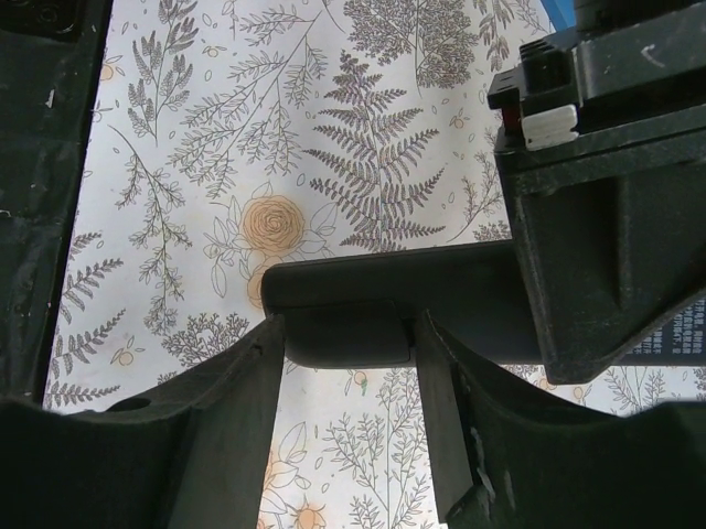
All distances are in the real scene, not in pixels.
(1) How far is point (580,93) located from point (280,428)?
Solution: about 24.1 cm
(2) Find the distance between point (507,473) and the camera.
Solution: about 6.0 cm
(3) Which sits further from the lens, point (280,428) or point (580,93)?
Solution: point (280,428)
